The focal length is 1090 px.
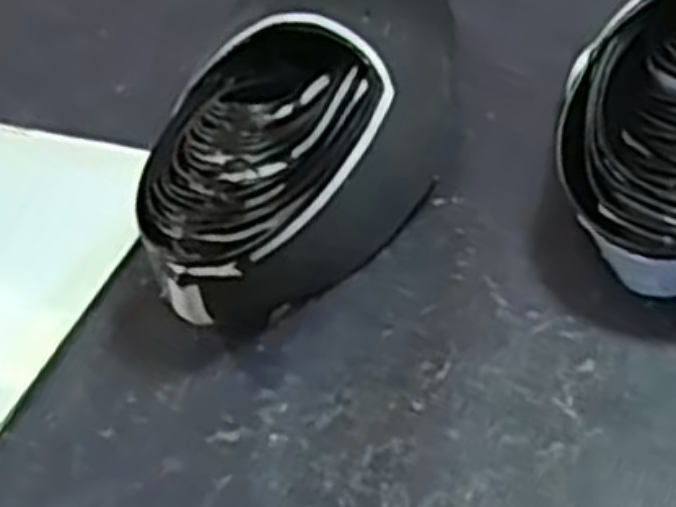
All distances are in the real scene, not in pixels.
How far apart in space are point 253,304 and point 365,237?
6.4 cm

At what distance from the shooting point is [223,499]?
449 millimetres

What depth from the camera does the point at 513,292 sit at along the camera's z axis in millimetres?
508

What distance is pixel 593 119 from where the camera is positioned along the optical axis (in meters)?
0.492

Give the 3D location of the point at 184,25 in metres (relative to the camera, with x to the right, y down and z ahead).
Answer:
(-0.098, -0.148, 0.714)

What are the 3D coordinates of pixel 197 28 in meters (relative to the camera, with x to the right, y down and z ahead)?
(-0.090, -0.145, 0.713)

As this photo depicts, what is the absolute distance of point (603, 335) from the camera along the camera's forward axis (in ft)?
1.578

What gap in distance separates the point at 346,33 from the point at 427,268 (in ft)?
0.440

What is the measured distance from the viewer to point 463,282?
51.8 centimetres

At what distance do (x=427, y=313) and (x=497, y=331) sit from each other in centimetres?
3.5

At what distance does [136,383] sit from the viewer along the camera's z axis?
1.642 ft

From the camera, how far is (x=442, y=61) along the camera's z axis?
1.910 feet

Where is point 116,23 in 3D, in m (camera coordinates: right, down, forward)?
(-0.143, -0.149, 0.718)

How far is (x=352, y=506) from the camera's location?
438mm

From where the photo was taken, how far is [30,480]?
1.538ft

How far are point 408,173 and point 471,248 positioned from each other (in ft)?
0.167
